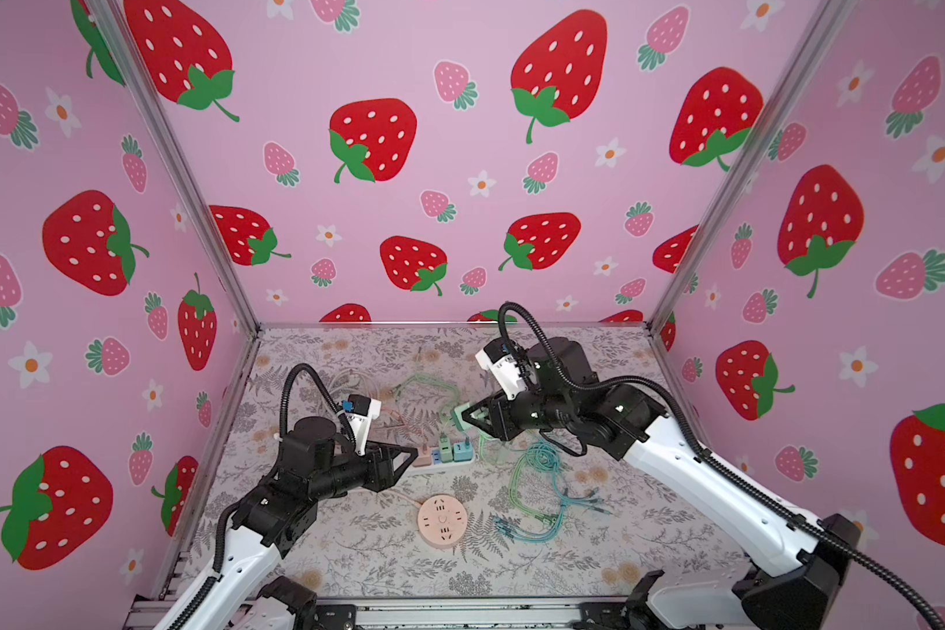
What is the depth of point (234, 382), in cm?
117.4
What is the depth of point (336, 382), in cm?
110.3
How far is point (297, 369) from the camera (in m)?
0.577
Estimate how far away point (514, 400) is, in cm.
62.9
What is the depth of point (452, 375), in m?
1.124
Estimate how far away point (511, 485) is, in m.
0.926
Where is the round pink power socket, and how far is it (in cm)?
(442, 520), 85.6 cm
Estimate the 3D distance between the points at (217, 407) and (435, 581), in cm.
70.5
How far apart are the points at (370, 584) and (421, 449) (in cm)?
27.4
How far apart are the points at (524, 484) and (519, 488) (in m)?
0.015
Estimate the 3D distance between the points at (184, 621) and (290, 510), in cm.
14.7
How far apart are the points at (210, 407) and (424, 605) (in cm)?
69.4
